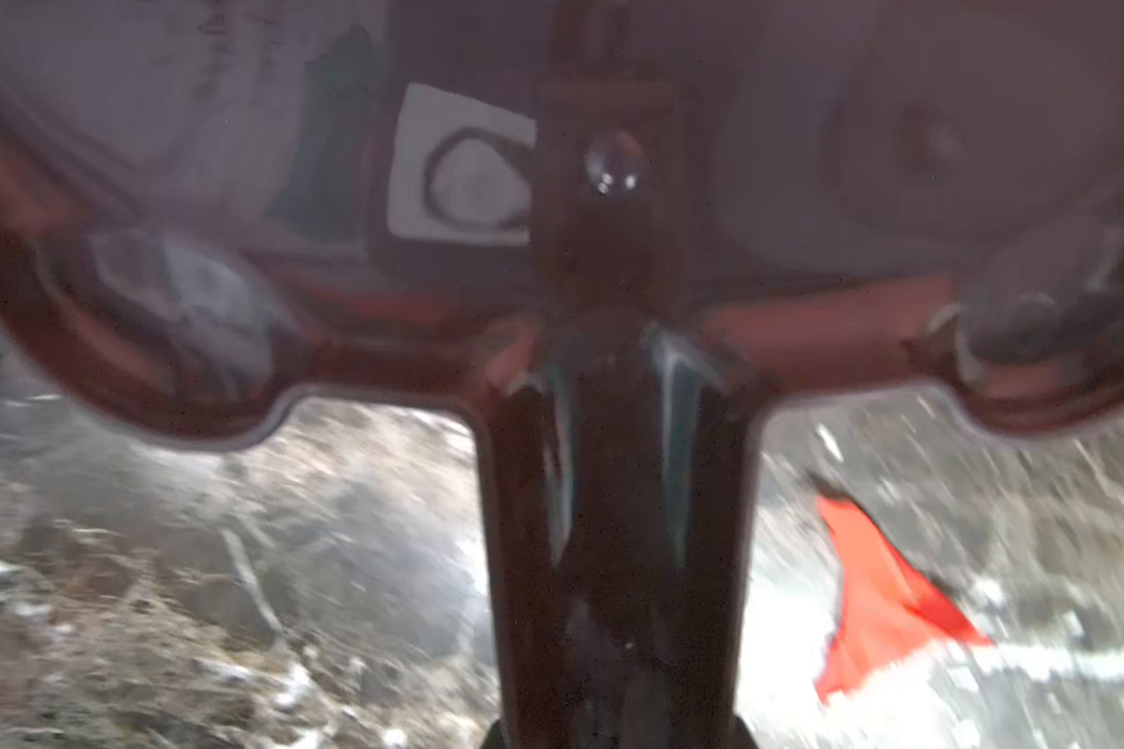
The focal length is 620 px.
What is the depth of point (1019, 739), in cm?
24.5
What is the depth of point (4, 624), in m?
0.24
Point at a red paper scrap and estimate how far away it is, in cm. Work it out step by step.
Location: (903, 615)
Opposite edges: (845, 500), (900, 658)
Apparent size = √((900 − 845)² + (658 − 500)²) = 167 px
Actual size ≈ 6.4 cm
Depth = focal length × actual size / apparent size = 620 × 6.4 / 167 = 23.8 cm
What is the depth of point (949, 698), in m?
0.24
